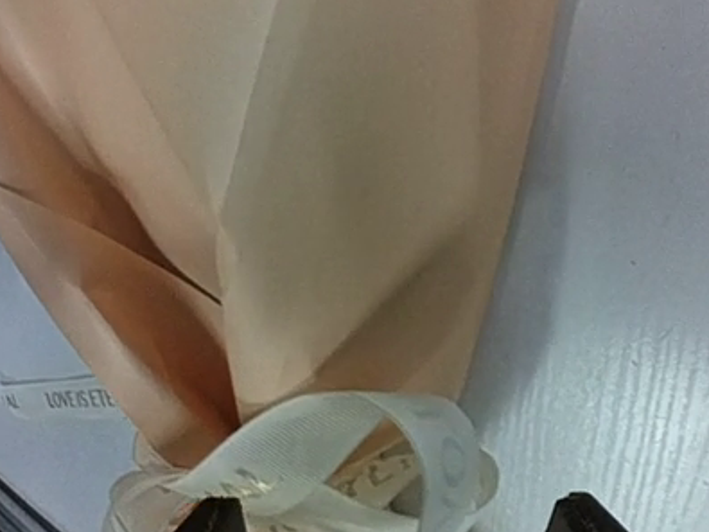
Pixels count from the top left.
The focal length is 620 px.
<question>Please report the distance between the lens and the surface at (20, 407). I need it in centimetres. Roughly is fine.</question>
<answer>About 37 cm.</answer>
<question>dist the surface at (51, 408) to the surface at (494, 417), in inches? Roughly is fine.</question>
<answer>Estimated: 11 in.</answer>
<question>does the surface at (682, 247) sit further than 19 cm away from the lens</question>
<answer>No.</answer>
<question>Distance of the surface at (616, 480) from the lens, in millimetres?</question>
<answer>The camera is 169 mm from the surface at (616, 480).</answer>
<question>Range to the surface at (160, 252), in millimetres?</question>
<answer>Approximately 163 mm.</answer>
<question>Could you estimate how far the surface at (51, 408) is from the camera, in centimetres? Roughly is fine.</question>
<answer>Maybe 34 cm.</answer>
